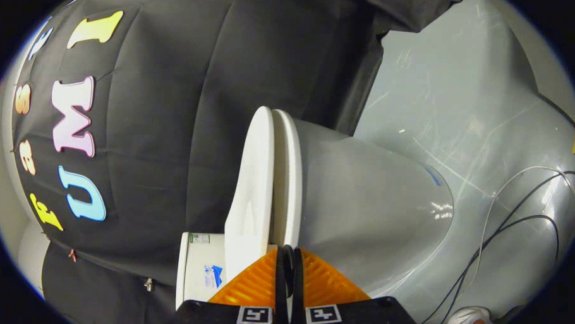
<question>Tell me the distance between the spot at pixel (x=440, y=139) and the spot at pixel (x=458, y=190). (Unit: centimeters) Use a full sentence.</question>
<answer>From the spot at pixel (x=440, y=139) to the spot at pixel (x=458, y=190) it is 15.9 centimetres.</answer>
<question>How do the spot at pixel (x=458, y=190) and the spot at pixel (x=405, y=31) compare, which is closer to the camera? Use a full sentence.</question>
<answer>In the depth comparison of the spot at pixel (x=458, y=190) and the spot at pixel (x=405, y=31), the closer one is the spot at pixel (x=458, y=190).</answer>
<question>So how far away from us is the spot at pixel (x=398, y=64) in this picture? (Unit: centimeters) Use a full sentence.</question>
<answer>The spot at pixel (x=398, y=64) is at a depth of 57.3 centimetres.</answer>
<question>Compare the depth of the spot at pixel (x=199, y=183) and the spot at pixel (x=416, y=58); which is closer to the camera? Use a full sentence.</question>
<answer>Of the spot at pixel (x=199, y=183) and the spot at pixel (x=416, y=58), the camera is closer to the spot at pixel (x=416, y=58).</answer>
<question>Can you measure the spot at pixel (x=199, y=183) to the spot at pixel (x=397, y=82)? (Unit: centimeters) Use a full sentence.</question>
<answer>Measured in 3D, the distance from the spot at pixel (x=199, y=183) to the spot at pixel (x=397, y=82) is 83.2 centimetres.</answer>
